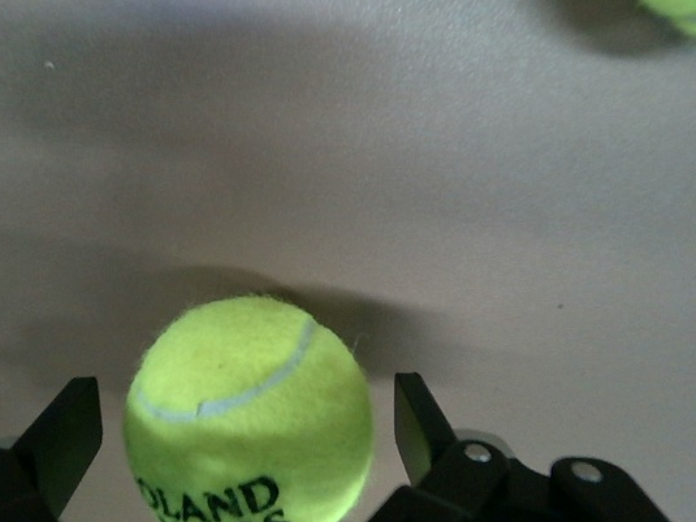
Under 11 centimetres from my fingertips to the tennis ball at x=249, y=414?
Yep
